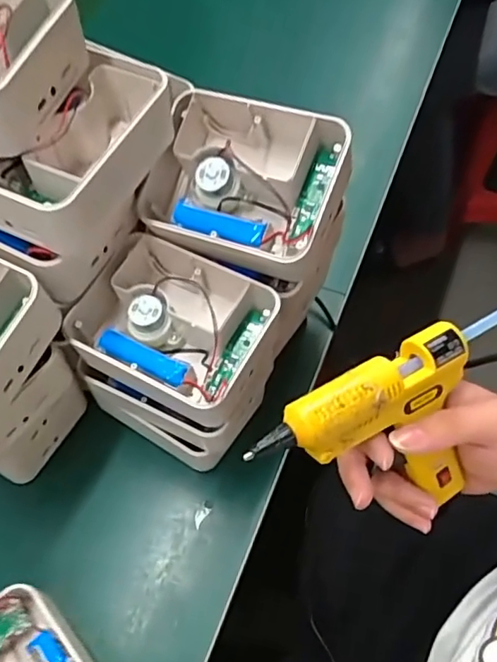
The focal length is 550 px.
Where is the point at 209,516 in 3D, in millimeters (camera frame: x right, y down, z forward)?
(-33, 158, 427)

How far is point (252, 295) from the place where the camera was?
0.399 metres

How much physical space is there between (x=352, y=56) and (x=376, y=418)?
113.3 cm

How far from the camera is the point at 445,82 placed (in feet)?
3.588

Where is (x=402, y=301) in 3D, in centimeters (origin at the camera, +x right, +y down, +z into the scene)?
(42.2, -4.7, 158.1)

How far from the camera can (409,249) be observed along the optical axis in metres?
1.481

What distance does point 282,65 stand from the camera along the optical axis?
1416 millimetres

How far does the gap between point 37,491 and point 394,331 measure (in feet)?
4.258

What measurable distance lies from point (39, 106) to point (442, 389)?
285 millimetres

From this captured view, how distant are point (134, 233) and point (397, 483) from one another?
0.254 m

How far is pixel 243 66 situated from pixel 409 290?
0.688 m

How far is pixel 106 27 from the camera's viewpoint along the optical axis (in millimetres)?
1329

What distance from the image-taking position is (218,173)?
1.302ft

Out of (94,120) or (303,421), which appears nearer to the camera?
(303,421)

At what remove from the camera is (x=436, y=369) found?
324 millimetres

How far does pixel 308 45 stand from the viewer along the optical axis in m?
1.347

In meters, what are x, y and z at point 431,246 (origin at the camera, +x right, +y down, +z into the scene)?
(0.463, -0.181, 1.490)

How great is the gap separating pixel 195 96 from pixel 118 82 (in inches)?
2.19

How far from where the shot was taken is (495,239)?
4.916 ft
